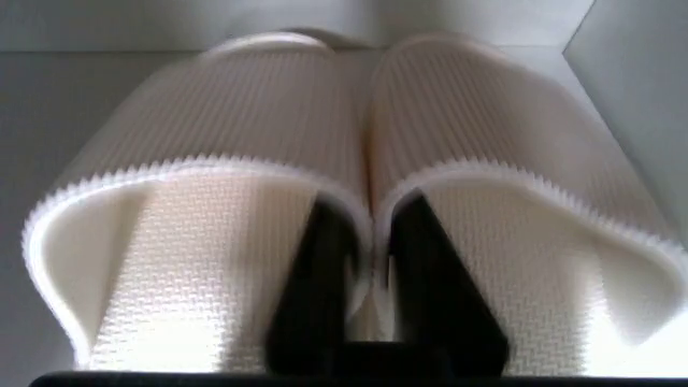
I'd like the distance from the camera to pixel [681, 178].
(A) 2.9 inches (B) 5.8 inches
B

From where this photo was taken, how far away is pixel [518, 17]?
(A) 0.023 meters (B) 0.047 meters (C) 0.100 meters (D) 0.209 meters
D

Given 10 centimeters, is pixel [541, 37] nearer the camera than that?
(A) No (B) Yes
A

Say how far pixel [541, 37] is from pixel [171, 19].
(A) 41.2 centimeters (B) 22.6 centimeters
B

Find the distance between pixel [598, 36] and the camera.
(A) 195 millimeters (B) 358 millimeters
A

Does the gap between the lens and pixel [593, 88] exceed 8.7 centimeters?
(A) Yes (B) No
A

